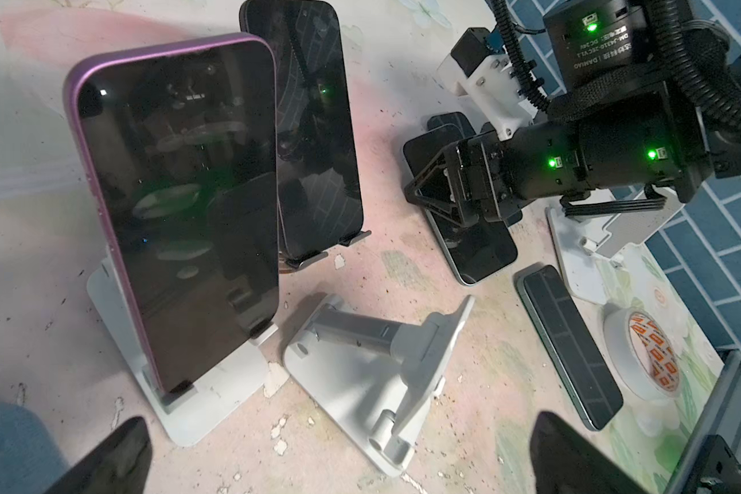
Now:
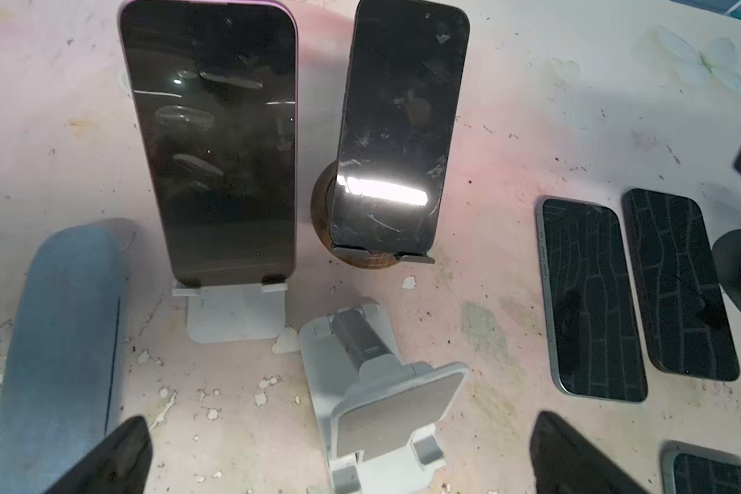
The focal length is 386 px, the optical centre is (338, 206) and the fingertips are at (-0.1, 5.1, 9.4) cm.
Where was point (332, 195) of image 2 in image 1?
[279, 212]
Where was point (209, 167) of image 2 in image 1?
[196, 246]
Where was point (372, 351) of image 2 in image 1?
[388, 331]
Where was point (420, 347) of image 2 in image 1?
[372, 308]
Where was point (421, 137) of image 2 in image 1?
[330, 128]
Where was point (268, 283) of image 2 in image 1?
[260, 333]
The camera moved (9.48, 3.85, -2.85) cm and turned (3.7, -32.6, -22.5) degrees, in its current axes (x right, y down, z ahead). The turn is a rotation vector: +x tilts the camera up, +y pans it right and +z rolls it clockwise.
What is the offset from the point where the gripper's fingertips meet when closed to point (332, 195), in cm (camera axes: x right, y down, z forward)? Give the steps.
In image 1: (279, 212)
Lens distortion: small
Without the rotation = (279, 212) rotated by (-3.7, 32.6, 22.5) degrees = (500, 260)
Parallax in x = 500 - 332 = 168 px
Pixels from centre = 500 - 338 = 162 px
Depth = (focal length * move right - pixels from centre * move ahead) / parallax = (386 * 9.48 - 162 * (-2.85)) / 168 = (3659.28 - (-461.7)) / 168 = 4120.98 / 168 = 24.5 cm
Right of the camera = (x - centre x) * depth / focal length = (332 - 338) * 24.5 / 386 = -0.4 cm
Down from the camera = (y - centre y) * depth / focal length = (195 - 206) * 24.5 / 386 = -0.7 cm
From the fingertips = (right, down, depth) - fingertips = (-0.4, -0.7, 24.5) - (-0.1, 5.1, 9.4) = (-0.3, -5.8, 15.1) cm
Between the fingers? no
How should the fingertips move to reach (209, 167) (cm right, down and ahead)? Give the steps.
In image 1: (196, 246)
Lens distortion: small
Without the rotation = (196, 246) rotated by (-3.7, 32.6, 22.5) degrees = (408, 256)
Parallax in x = 408 - 209 = 199 px
Pixels from centre = 408 - 338 = 70 px
Depth = (focal length * move right - pixels from centre * move ahead) / parallax = (386 * 9.48 - 70 * (-2.85)) / 199 = (3659.28 - (-199.5)) / 199 = 3858.78 / 199 = 19.4 cm
Right of the camera ≈ -6.5 cm
Down from the camera ≈ -1.8 cm
From the fingertips = (right, down, depth) - fingertips = (-6.5, -1.8, 19.4) - (-0.1, 5.1, 9.4) = (-6.4, -6.9, 10.0) cm
Between the fingers? no
